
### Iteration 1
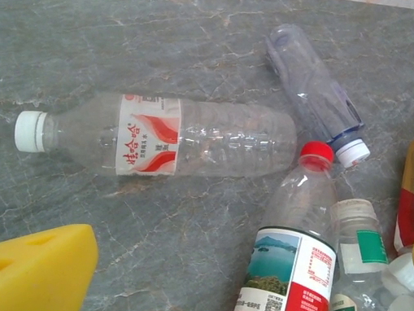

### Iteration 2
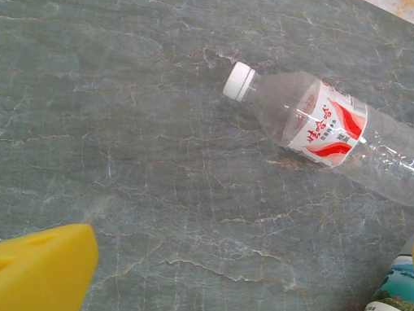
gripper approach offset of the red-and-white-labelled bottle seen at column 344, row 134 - 162 millimeters
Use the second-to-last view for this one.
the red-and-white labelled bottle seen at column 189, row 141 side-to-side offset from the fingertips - Left by 53 millimeters
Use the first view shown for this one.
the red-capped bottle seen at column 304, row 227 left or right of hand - Right
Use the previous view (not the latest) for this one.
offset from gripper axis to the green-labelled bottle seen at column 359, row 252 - Right by 87 millimeters; down by 141 millimeters
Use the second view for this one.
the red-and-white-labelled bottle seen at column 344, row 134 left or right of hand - Right
